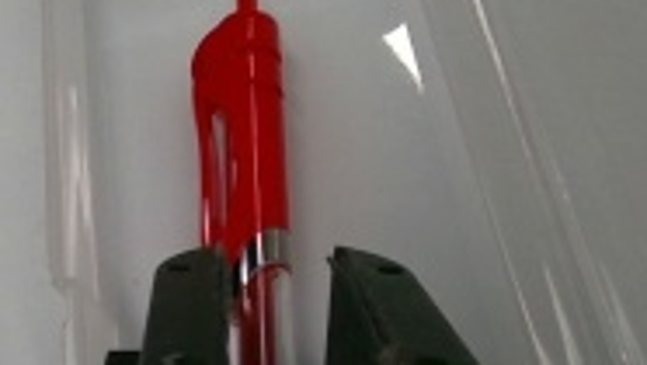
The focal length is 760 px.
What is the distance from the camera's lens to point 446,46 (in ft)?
0.491

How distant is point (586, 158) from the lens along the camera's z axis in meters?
0.138

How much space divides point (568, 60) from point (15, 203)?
10.4 centimetres

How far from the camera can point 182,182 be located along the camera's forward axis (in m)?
0.136

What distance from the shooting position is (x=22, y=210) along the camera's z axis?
0.133 metres

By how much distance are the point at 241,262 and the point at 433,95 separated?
63 millimetres

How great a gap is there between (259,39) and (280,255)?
0.124 ft

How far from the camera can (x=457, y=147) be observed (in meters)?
0.139

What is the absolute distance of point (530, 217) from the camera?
0.132m

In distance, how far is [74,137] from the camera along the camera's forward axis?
0.460 ft

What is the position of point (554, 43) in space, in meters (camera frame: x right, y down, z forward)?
(0.041, -0.025, 0.150)

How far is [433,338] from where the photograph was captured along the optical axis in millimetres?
74

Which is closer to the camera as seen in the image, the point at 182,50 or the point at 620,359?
the point at 620,359

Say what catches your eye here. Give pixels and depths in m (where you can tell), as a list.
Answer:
- red pen (241, 133): 0.107 m
- clear plastic case (509, 151)

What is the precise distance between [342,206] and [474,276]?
2.5cm

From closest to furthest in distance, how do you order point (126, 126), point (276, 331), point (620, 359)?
point (276, 331)
point (620, 359)
point (126, 126)

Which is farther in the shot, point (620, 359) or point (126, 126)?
point (126, 126)

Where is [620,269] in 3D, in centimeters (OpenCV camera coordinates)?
(4.6, 1.4, 12.8)
